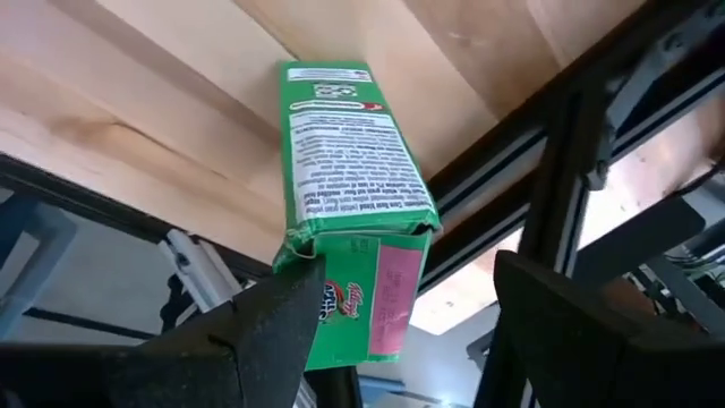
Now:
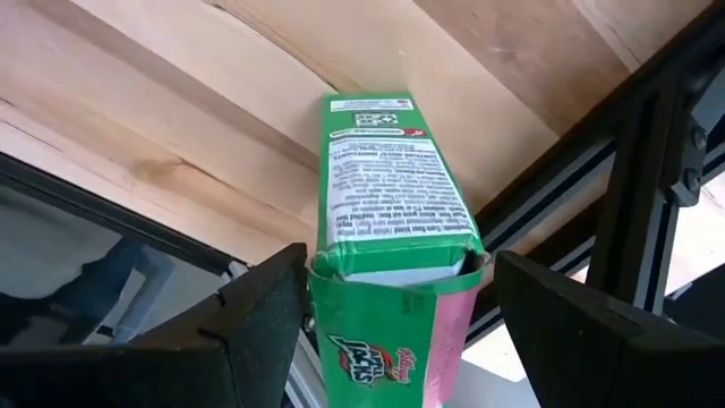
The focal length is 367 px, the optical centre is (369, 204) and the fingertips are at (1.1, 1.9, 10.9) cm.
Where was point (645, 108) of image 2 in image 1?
[571, 101]
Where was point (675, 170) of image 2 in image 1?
[592, 160]
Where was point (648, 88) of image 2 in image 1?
[574, 86]
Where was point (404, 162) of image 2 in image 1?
[365, 138]
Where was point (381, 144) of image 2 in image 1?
[342, 118]
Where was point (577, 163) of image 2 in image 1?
[512, 147]
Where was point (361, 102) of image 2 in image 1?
[320, 71]
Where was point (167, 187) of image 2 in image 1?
[94, 148]
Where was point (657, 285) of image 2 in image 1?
[571, 251]
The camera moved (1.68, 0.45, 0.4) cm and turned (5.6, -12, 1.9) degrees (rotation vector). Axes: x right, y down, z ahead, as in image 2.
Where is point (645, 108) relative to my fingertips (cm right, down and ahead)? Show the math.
In image 1: (571, 101)
Lens distortion: small
With the camera's turn undone = (571, 101) rotated by (-5.6, 12, -1.9) degrees = (675, 117)
Shift in x = 675 - 645 = 30 px
Pixels from centre = 675 - 369 = 306 px
Depth = (focal length * move right - pixels from centre * move ahead) / shift = (367 * 1.68 - 306 * 0.4) / 30 = (616.56 - 122.4) / 30 = 494.16 / 30 = 16.5 cm
Right of the camera ≈ 12.6 cm
Down from the camera ≈ -4.4 cm
From the fingertips = (right, down, depth) - fingertips = (12.6, -4.4, 16.5) - (1.1, 1.9, 10.9) = (11.5, -6.3, 5.6) cm
Would closing now pinch that exact spot? no
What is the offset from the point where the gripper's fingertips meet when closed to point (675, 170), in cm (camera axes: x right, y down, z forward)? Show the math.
In image 1: (592, 160)
Lens distortion: small
With the camera's turn undone = (592, 160) rotated by (-5.6, 12, -1.9) degrees = (710, 182)
Shift in x = 710 - 675 = 35 px
Pixels from centre = 710 - 369 = 341 px
Depth = (focal length * move right - pixels from centre * move ahead) / shift = (367 * 1.68 - 341 * 0.4) / 35 = (616.56 - 136.4) / 35 = 480.16 / 35 = 13.7 cm
Right of the camera ≈ 11.6 cm
Down from the camera ≈ -1.3 cm
From the fingertips = (right, down, depth) - fingertips = (11.6, -1.3, 13.7) - (1.1, 1.9, 10.9) = (10.5, -3.2, 2.8) cm
Would closing now pinch that exact spot? no
